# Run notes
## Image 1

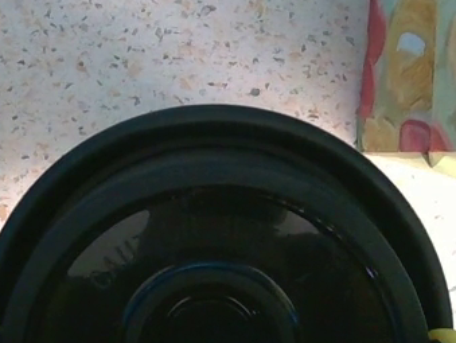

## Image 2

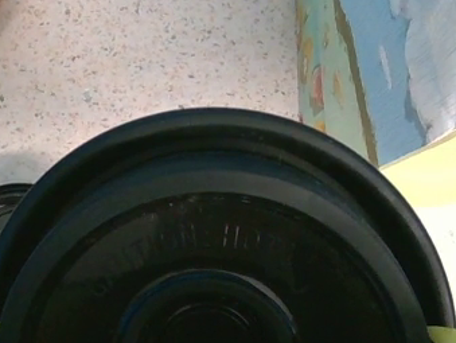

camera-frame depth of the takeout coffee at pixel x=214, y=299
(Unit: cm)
8.1
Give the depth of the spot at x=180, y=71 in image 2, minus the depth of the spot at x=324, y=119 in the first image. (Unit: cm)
20.5
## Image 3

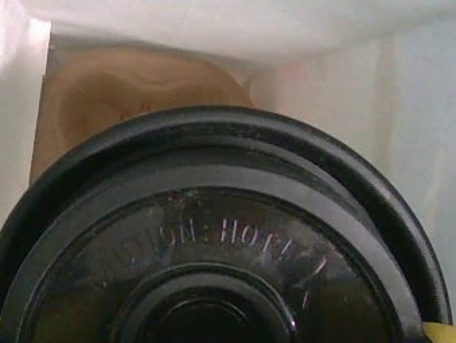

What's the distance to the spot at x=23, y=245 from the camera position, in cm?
9.0
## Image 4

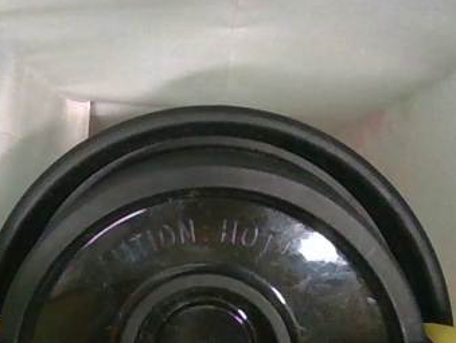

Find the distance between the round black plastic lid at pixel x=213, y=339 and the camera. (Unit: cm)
7.9
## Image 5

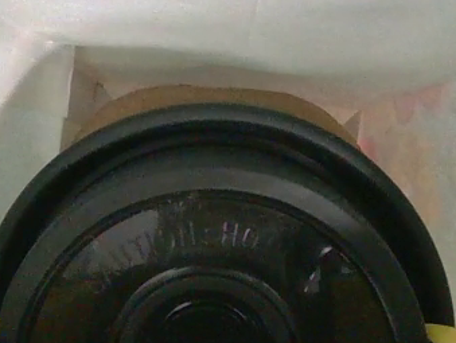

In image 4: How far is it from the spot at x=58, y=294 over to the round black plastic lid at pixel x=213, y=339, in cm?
2.4
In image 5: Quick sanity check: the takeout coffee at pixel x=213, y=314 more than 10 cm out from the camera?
no
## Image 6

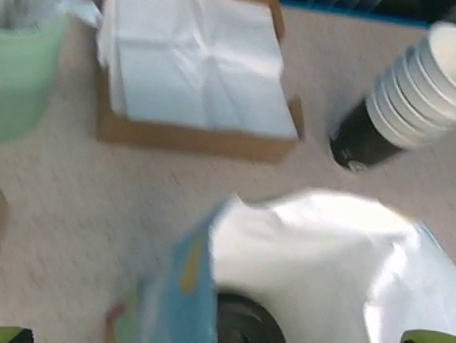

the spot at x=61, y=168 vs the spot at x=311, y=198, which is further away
spot at x=61, y=168
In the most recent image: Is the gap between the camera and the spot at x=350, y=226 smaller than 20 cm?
no
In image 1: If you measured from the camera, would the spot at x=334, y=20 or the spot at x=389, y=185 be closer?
spot at x=389, y=185
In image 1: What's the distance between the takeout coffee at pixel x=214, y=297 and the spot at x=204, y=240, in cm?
0.9
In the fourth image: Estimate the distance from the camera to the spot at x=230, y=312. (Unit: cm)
7.9
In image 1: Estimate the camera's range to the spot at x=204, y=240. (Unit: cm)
8.3
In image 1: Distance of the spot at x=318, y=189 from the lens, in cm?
8.3
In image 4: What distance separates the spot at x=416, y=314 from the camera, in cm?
8.3
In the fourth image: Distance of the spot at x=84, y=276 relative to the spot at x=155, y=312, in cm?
1.2
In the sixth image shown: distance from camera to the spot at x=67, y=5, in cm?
34.1
